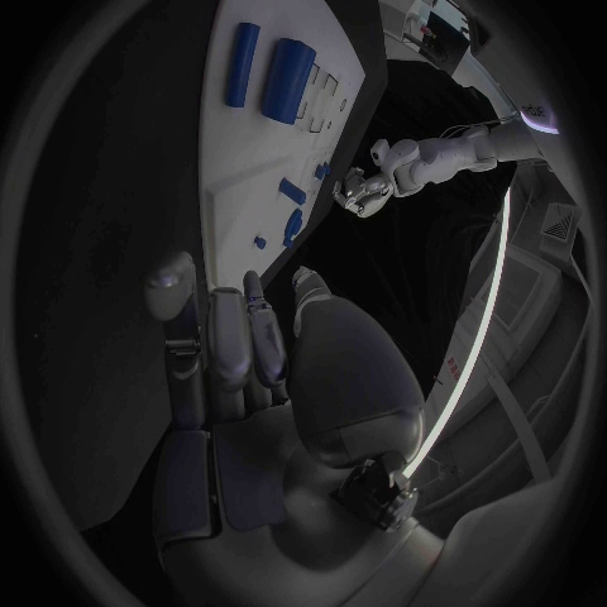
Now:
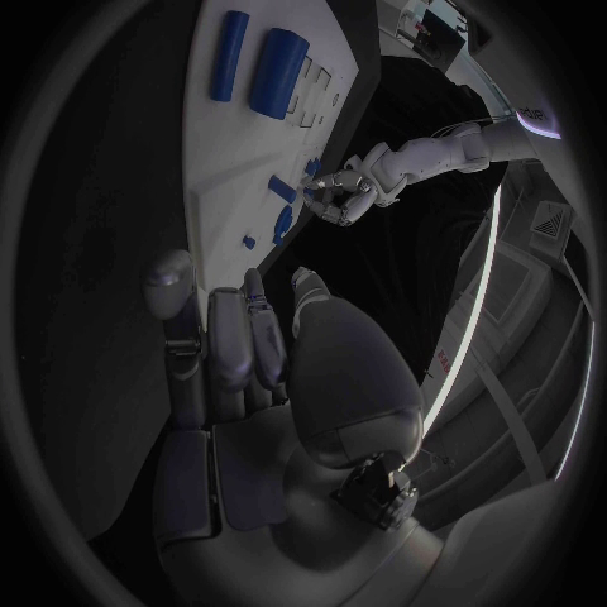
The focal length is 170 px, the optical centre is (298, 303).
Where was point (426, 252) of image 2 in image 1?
[436, 256]
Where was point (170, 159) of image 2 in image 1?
[187, 160]
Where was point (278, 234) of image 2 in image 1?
[288, 237]
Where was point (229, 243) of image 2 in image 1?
[241, 243]
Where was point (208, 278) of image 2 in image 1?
[219, 277]
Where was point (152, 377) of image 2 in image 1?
[163, 370]
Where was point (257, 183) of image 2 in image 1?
[268, 186]
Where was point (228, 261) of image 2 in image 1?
[240, 260]
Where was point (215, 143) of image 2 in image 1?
[229, 146]
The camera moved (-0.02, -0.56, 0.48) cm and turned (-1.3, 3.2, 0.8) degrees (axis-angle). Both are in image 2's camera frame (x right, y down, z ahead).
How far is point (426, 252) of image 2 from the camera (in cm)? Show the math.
Same point in image 1: (436, 256)
Lens distortion: too large to triangulate
Estimated depth ≈ 83.8 cm
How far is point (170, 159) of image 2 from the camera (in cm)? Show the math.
Same point in image 1: (187, 160)
Lens distortion: too large to triangulate
Estimated depth ≈ 7.2 cm
